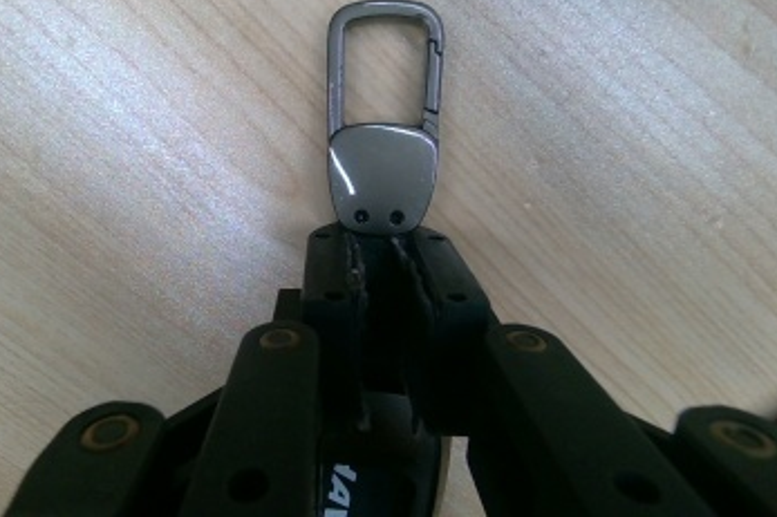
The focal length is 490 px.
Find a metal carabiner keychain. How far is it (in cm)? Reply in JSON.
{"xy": [384, 153], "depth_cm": 8.1}
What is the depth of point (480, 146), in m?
0.10
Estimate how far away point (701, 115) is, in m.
0.10
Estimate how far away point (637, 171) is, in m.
0.10
